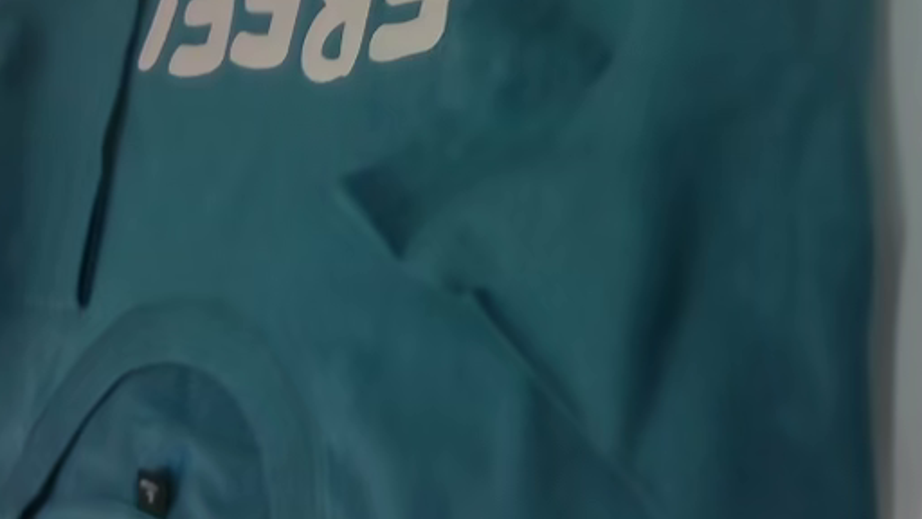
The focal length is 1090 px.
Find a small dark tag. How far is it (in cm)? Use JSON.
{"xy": [153, 485], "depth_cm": 37.1}
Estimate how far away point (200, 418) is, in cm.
36.5
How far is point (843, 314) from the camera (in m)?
0.224
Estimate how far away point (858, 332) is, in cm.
22.2
